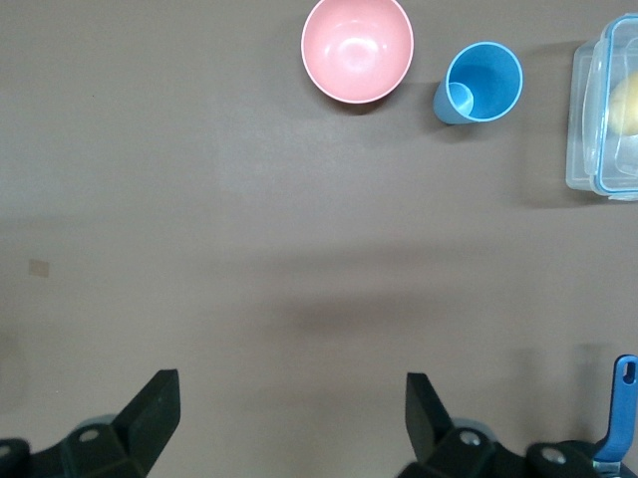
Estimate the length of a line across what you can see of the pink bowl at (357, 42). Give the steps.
True size ≈ 13.4 cm
Edges: (301, 51), (412, 51)
Size in the image = 412 - 301 = 111 px
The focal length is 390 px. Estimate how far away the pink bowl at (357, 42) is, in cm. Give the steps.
Distance = focal length · true size / size in the image = 390 · 13.4 / 111 = 47.1 cm
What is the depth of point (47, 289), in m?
0.566
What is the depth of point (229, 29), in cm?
51.5
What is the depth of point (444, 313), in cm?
56.0
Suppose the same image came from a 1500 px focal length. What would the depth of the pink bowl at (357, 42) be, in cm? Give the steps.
Distance = focal length · true size / size in the image = 1500 · 13.4 / 111 = 181.1 cm
